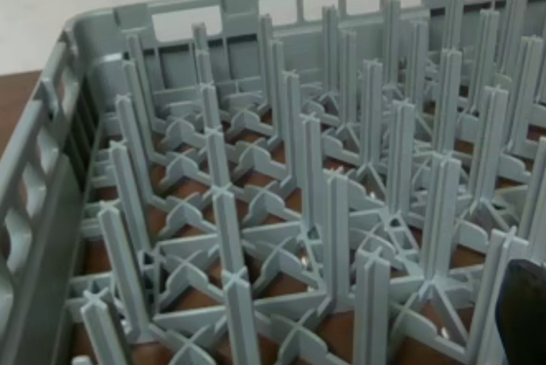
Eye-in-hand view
<question>So if I just push forward from here, do I pass within 2 inches of the large grey plastic dishwasher rack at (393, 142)? Write 1 for yes and 0 for no.</question>
<answer>0</answer>
<question>How far ahead of your fingertips is the large grey plastic dishwasher rack, counting only the way the gripper faces, in inches?</question>
<answer>about 8.4 inches</answer>
